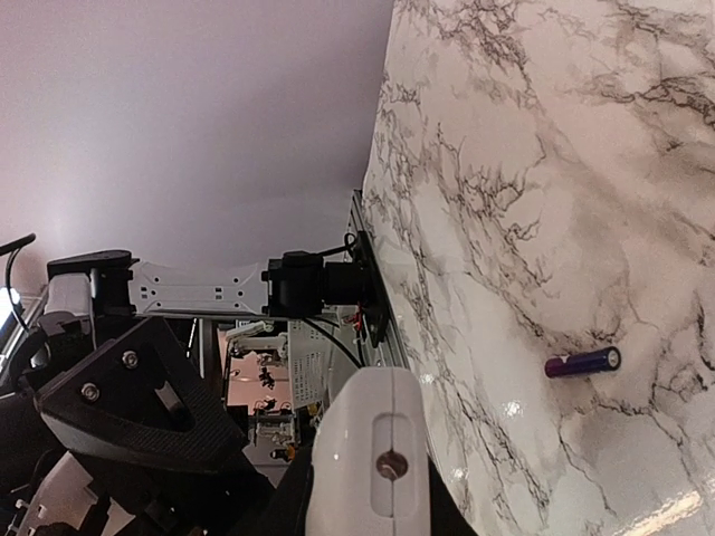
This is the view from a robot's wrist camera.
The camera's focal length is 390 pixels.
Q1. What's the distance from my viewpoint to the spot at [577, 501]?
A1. 13.7cm

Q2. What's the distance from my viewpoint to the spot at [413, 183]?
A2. 39.2cm

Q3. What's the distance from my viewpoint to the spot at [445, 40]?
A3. 29.9cm

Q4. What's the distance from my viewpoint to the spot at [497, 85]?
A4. 22.5cm

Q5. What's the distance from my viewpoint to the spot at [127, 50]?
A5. 47.9cm

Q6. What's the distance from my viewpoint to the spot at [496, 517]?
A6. 20.1cm

